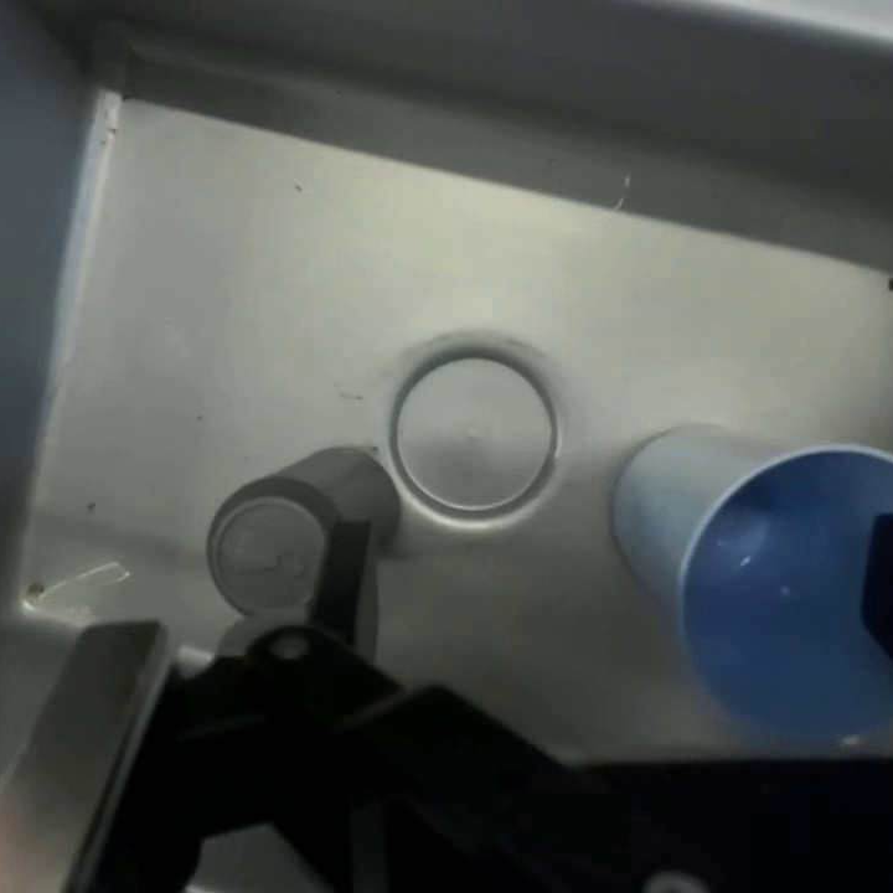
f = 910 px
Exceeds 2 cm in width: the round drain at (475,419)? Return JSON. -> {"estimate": true}
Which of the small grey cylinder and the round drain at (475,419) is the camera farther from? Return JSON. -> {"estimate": "round drain"}
